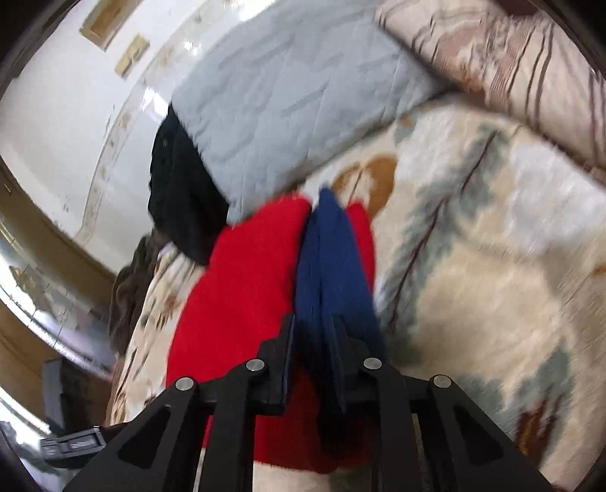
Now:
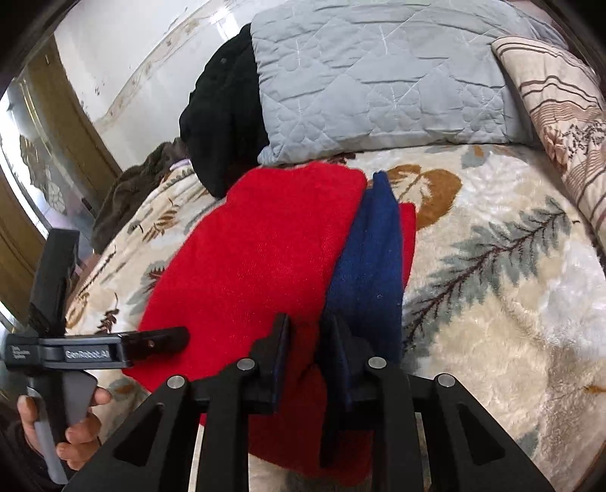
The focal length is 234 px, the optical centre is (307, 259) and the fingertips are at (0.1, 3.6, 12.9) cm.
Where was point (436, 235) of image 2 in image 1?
[390, 214]
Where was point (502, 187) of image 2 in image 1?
[436, 140]
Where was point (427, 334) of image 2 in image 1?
[409, 304]
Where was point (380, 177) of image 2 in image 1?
[324, 191]
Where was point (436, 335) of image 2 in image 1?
[418, 301]
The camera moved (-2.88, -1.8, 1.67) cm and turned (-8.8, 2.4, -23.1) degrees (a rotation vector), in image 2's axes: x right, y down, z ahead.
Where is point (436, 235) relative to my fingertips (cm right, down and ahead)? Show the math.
Match in image 1: (390, 214)
Lens distortion: too large to triangulate
Estimated depth ≈ 17.7 cm
Right of the camera ≈ 11.0 cm
Down from the camera ≈ -2.0 cm
From the fingertips = (right, down, depth) - fingertips = (11.0, -2.0, 17.7) - (0.1, 3.6, 12.9) = (10.9, -5.6, 4.8) cm
Between the fingers? no
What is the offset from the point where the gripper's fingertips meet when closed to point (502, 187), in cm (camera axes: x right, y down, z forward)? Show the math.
Match in image 1: (436, 140)
Lens distortion: too large to triangulate
Estimated depth ≈ 17.3 cm
Right of the camera ≈ 20.5 cm
Down from the camera ≈ -7.6 cm
From the fingertips = (right, down, depth) - fingertips = (20.5, -7.6, 17.3) - (0.1, 3.6, 12.9) = (20.4, -11.2, 4.4) cm
Between the fingers? no
